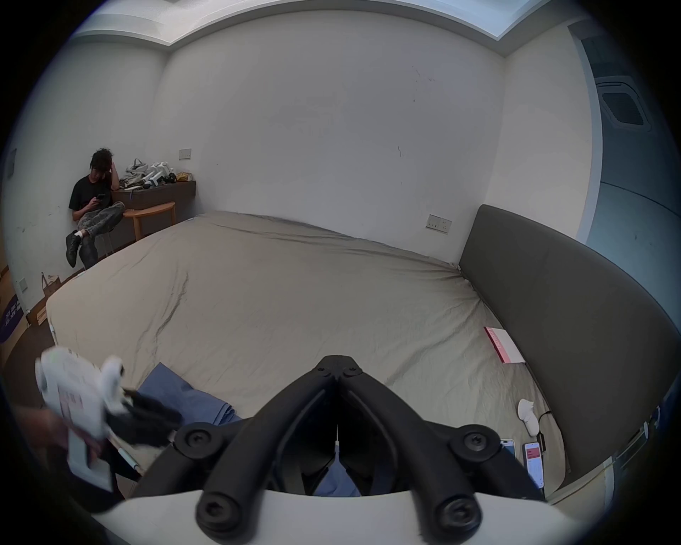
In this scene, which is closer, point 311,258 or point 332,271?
point 332,271

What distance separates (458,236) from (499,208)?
0.398m

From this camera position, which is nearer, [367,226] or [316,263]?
[316,263]

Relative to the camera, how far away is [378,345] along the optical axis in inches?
22.03

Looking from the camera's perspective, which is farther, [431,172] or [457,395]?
[431,172]

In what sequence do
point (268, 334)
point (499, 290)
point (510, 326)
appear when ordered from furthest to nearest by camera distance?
1. point (499, 290)
2. point (510, 326)
3. point (268, 334)

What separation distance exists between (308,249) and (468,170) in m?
1.190

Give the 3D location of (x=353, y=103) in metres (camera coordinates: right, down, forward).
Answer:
(0.083, -1.104, 1.007)

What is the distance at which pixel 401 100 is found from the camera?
954mm

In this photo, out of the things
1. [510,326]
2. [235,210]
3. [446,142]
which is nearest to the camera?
[510,326]

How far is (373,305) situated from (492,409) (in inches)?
21.27

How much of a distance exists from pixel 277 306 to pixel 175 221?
4.526 feet

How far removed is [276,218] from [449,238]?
1.285m

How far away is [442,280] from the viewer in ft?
3.522

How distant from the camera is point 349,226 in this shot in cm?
139.0

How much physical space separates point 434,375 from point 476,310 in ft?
1.819

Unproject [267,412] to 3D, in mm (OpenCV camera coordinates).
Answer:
(-26, 50, 58)

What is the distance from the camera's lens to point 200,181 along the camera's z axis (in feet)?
4.479

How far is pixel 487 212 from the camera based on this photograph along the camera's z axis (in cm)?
103.9

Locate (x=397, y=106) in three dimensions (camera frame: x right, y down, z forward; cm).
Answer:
(36.9, -107.3, 97.8)

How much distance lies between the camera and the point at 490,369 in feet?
1.666

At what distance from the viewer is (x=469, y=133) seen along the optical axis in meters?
0.960

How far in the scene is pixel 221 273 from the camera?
705mm
